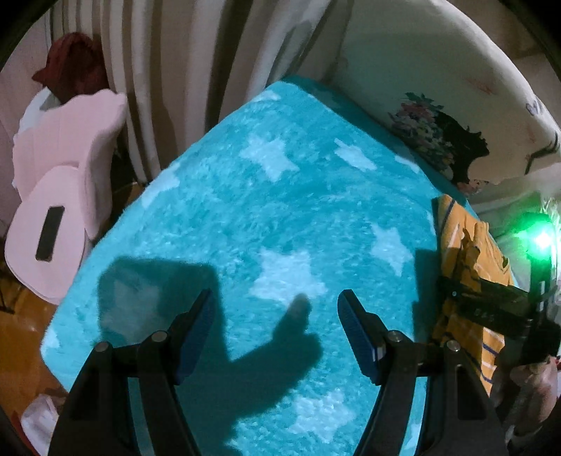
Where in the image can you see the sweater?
(466, 260)

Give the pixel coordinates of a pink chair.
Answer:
(60, 182)

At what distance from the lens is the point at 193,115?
37.4 cm

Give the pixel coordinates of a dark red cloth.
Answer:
[70,67]

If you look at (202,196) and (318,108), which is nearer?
(202,196)

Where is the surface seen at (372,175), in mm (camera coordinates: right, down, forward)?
(108, -68, 221)

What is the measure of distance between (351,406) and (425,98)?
0.33 metres

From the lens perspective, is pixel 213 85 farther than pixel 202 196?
Yes

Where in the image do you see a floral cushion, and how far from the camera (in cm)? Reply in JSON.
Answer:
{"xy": [435, 137], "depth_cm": 21.3}

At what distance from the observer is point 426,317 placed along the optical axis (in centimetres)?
17.1

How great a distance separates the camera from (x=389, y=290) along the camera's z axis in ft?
0.56

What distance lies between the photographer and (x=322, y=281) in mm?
158

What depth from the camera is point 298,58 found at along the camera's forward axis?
0.844 feet

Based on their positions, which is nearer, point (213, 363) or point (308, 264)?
point (213, 363)

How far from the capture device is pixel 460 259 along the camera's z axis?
0.18 metres

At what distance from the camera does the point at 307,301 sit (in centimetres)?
14.9

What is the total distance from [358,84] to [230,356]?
345 mm

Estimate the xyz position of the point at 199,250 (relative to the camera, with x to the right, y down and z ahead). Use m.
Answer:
(-0.054, 0.011, 0.141)

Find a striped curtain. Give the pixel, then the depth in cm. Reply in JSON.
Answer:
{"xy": [196, 70], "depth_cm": 27.9}

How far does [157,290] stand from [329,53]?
373 millimetres

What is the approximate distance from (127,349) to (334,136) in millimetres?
265

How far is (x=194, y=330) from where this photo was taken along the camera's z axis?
80 millimetres
